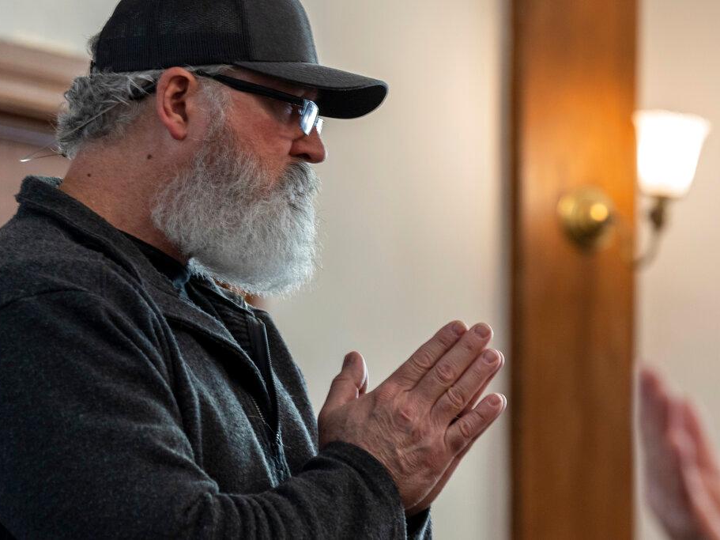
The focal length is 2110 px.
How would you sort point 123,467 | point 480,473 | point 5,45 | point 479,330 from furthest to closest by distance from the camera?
1. point 480,473
2. point 5,45
3. point 479,330
4. point 123,467

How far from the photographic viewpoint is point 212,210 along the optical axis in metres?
2.92

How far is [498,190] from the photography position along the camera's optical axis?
6104mm

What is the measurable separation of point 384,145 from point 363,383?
2834 mm

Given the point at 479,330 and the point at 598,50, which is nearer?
the point at 479,330

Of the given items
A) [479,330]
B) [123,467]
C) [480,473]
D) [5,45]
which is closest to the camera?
[123,467]

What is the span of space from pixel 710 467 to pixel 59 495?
0.65 m

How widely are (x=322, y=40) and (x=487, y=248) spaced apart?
97 cm

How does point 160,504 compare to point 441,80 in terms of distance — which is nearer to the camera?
point 160,504

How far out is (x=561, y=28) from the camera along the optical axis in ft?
20.9

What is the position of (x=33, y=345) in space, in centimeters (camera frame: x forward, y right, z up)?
(213, -33, -8)

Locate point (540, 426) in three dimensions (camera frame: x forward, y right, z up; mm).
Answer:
(6067, 521, -450)

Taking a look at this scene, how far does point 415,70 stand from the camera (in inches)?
227

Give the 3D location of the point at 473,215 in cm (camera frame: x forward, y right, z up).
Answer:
(599, 32, 15)

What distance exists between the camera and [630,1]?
671 centimetres

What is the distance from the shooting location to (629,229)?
21.1ft

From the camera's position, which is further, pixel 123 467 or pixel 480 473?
pixel 480 473

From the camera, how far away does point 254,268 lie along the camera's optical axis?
3.06 metres

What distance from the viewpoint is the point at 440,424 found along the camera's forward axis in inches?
98.6

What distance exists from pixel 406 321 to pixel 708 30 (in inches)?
85.2

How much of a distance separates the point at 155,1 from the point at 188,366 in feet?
2.23

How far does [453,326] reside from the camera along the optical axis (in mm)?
2609

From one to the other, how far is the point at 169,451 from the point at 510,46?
4254mm
